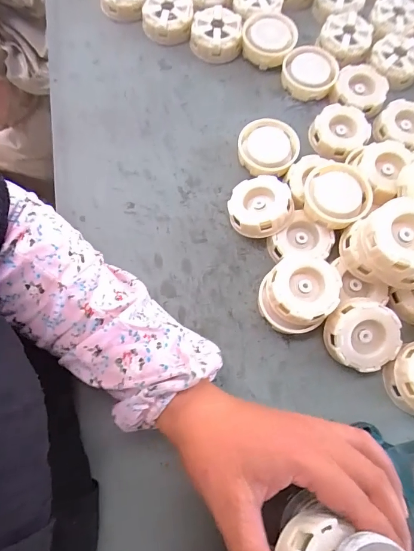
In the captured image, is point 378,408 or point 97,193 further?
point 97,193

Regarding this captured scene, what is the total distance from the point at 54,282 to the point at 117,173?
0.166m

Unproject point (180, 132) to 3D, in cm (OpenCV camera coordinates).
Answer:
(-2.9, -15.9, 40.3)

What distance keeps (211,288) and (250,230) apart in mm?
67

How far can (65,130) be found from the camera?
389 mm

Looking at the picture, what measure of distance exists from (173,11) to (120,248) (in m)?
0.294

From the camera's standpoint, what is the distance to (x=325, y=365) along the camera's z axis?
0.331 meters

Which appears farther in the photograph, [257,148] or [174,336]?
[257,148]

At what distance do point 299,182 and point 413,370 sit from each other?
204 mm

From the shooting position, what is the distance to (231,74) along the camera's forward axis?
0.436 metres

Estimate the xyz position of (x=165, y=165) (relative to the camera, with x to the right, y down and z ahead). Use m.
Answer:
(-0.045, -0.118, 0.390)

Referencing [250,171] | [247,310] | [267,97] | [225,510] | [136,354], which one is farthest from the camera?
[267,97]

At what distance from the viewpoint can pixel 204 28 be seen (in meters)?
0.426

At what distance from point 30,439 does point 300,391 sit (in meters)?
0.219

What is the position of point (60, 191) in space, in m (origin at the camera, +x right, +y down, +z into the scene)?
(-0.146, -0.084, 0.363)

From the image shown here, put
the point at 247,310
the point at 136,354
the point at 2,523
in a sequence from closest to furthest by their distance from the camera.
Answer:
the point at 2,523
the point at 136,354
the point at 247,310

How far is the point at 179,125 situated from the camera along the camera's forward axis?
1.331 feet

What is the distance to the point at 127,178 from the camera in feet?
1.245

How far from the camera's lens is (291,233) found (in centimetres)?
36.4

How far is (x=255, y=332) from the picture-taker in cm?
34.0

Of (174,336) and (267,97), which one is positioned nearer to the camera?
(174,336)

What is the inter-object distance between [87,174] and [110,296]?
0.165 meters

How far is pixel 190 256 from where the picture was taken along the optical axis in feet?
1.183
